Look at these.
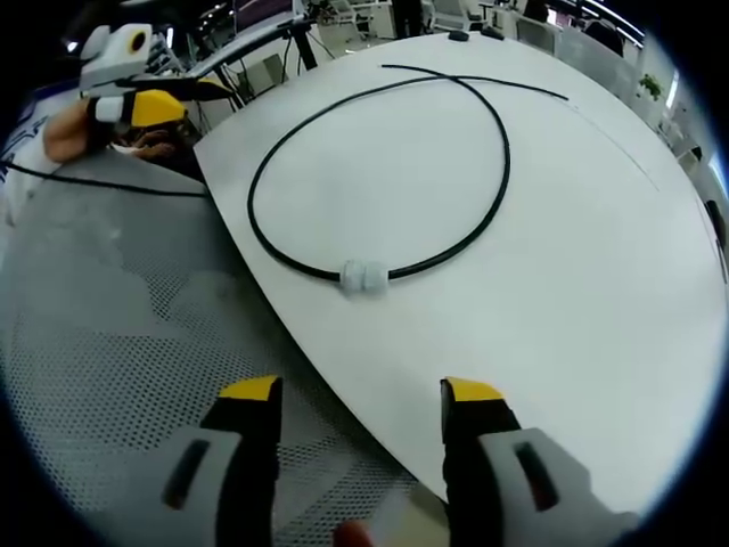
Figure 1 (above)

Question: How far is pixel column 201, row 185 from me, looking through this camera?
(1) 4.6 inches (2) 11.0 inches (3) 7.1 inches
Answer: 2

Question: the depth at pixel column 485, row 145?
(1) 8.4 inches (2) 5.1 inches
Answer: 1

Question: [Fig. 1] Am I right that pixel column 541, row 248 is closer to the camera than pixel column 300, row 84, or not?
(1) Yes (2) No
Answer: 1

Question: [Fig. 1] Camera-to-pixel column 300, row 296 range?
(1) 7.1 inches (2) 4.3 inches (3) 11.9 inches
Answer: 1

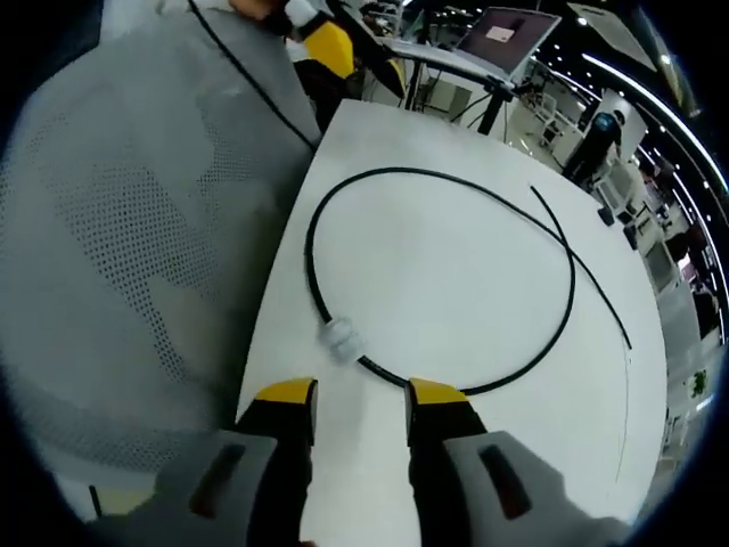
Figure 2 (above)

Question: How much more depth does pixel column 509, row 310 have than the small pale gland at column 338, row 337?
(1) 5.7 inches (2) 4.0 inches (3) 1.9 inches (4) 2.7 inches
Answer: 3

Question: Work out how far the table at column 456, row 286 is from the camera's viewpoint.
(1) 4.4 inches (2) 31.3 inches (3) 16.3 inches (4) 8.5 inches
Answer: 4

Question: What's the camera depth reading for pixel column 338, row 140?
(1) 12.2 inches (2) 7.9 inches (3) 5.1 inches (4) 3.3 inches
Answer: 1

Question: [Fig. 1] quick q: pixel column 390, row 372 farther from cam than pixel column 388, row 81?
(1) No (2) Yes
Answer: 1

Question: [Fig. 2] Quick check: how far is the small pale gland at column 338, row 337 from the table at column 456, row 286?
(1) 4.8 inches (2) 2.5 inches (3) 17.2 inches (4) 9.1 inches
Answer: 1

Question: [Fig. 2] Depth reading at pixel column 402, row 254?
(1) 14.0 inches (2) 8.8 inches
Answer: 2

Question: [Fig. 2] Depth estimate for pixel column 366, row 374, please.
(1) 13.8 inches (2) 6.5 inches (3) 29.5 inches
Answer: 2

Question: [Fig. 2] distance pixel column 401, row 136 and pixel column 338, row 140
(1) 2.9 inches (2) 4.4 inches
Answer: 2

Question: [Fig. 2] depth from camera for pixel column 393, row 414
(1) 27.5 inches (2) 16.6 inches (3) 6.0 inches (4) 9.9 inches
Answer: 3

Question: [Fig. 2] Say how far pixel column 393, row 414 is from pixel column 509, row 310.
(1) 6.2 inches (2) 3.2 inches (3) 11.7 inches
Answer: 1

